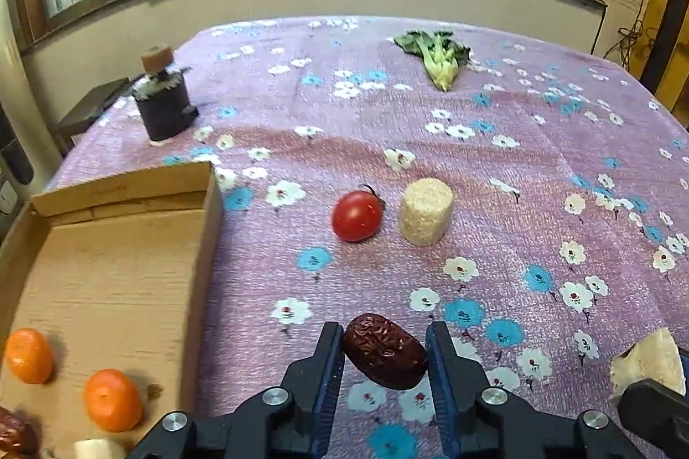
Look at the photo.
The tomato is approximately 3.3cm in width.
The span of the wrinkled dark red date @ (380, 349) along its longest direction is 3.1cm.
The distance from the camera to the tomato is 20.0cm.
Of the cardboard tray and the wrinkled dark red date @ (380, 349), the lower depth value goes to the wrinkled dark red date.
